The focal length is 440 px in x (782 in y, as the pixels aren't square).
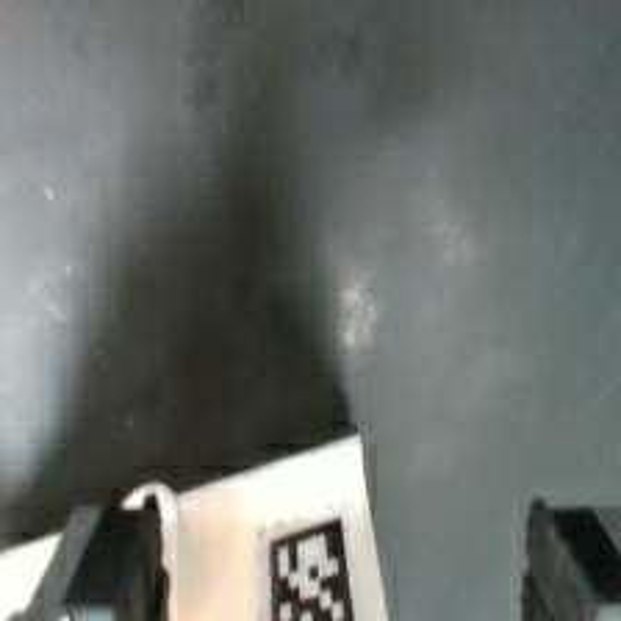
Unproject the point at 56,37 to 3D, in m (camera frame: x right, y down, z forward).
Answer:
(-0.057, -0.033, 0.097)

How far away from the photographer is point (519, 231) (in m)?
0.125

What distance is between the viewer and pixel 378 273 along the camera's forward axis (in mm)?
124

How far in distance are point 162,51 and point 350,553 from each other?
3.26 inches

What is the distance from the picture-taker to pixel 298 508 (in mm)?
129

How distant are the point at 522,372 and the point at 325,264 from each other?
0.069 m

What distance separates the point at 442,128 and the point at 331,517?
0.065 meters

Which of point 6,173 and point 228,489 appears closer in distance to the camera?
point 6,173

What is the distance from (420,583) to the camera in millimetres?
165

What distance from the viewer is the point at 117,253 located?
113 millimetres

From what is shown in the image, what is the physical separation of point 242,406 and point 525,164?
0.291 feet

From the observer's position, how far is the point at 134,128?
0.344ft

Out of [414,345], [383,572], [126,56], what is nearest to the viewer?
[126,56]

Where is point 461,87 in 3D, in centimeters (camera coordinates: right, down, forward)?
(3.7, -3.1, 11.1)

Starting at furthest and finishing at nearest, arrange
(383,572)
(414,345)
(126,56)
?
(383,572), (414,345), (126,56)

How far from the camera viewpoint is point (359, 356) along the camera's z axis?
0.432 ft

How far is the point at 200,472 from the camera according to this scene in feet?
0.451

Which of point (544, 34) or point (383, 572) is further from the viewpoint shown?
point (383, 572)

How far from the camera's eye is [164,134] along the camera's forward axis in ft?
0.348

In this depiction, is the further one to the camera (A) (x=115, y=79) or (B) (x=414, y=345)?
(B) (x=414, y=345)

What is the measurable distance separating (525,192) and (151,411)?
0.112m

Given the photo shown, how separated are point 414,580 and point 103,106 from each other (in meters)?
0.136

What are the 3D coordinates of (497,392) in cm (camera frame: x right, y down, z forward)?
(5.9, 1.6, 14.2)
